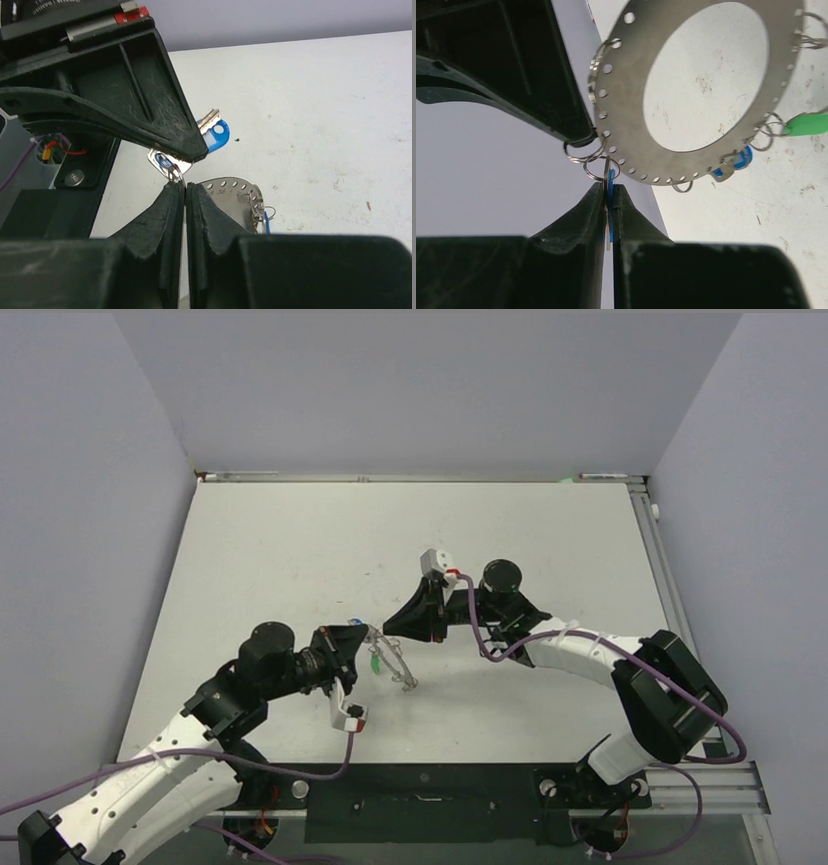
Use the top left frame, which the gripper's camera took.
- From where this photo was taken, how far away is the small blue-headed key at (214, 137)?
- 177 mm.
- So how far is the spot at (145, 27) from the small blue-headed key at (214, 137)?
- 76 mm.
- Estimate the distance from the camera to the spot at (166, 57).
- 170 mm.
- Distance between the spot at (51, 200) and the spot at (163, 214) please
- 381 mm.
